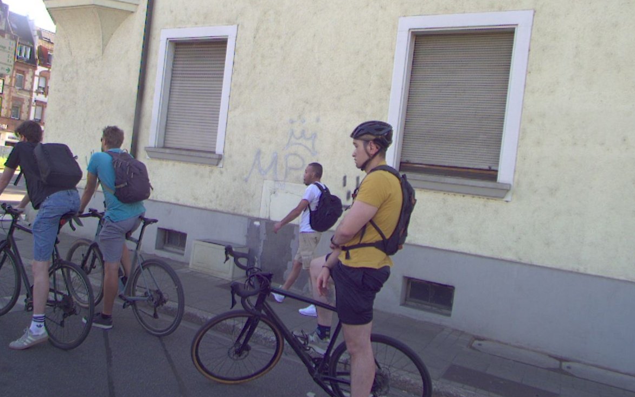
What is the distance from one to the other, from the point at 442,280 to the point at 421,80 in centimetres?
242

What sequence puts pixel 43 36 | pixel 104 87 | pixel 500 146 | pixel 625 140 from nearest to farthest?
pixel 625 140 → pixel 500 146 → pixel 104 87 → pixel 43 36

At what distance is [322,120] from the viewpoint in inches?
290

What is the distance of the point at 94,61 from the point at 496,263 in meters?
7.34

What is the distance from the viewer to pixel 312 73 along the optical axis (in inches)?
292

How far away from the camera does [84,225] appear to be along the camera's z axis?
4.50 metres

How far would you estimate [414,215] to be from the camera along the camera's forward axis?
3.38 metres

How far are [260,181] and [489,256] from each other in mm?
3205

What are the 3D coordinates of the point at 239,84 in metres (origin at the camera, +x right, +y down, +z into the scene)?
(-1.18, -1.65, 7.94)

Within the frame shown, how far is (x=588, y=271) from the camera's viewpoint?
19.9 ft

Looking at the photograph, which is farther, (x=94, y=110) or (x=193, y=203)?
(x=94, y=110)

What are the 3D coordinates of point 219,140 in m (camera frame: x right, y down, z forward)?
(-1.49, -0.86, 8.01)

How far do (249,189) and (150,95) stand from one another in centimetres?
249

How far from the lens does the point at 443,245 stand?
21.9 feet

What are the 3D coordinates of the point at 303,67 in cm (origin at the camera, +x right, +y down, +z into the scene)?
(-21, -176, 747)

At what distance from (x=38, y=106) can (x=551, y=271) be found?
69412 millimetres

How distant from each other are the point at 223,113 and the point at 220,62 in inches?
34.4

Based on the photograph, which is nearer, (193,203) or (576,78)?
(576,78)

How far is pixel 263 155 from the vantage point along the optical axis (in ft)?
25.4

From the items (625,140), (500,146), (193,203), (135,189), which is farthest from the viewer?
(193,203)

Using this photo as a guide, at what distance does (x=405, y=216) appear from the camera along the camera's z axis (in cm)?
331

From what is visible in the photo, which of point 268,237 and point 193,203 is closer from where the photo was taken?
point 268,237

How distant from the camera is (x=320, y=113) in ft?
24.2
